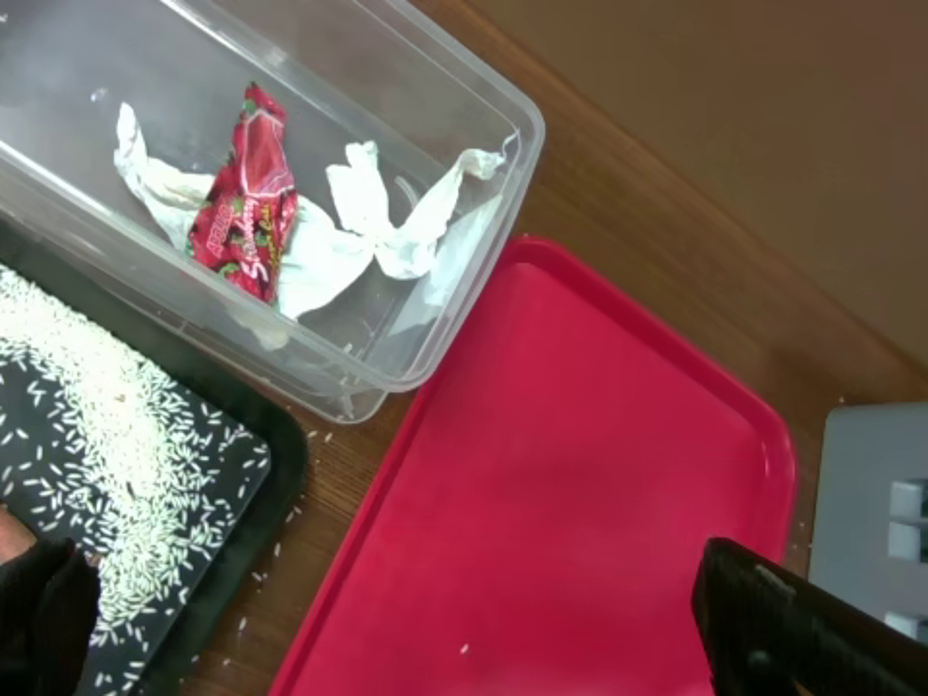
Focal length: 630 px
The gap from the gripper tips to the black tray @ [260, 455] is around 25.5cm.
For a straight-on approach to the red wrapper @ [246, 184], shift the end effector 8.2cm left and 0.2cm up.
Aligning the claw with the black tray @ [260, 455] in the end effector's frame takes 7.3cm left and 12.8cm down.
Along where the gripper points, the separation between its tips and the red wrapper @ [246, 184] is 28.1cm.
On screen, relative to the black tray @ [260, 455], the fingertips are lower.
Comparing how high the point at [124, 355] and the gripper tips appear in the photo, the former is higher.
